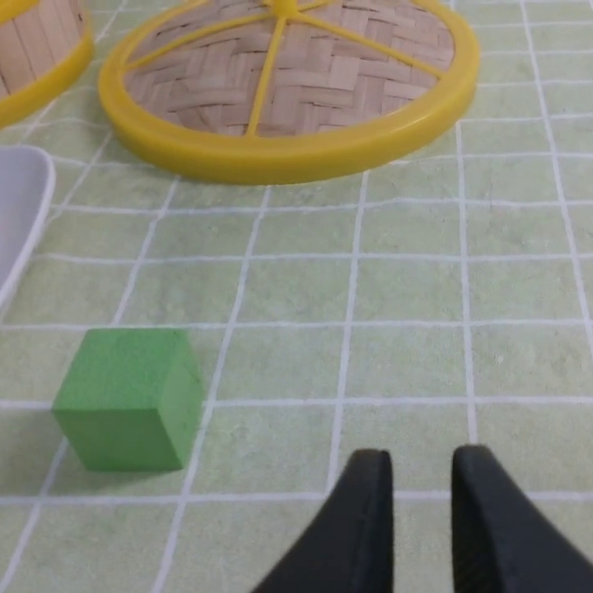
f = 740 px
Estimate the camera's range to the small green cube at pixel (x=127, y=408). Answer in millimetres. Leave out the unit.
231
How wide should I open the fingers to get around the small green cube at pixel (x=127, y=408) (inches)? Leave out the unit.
1.9
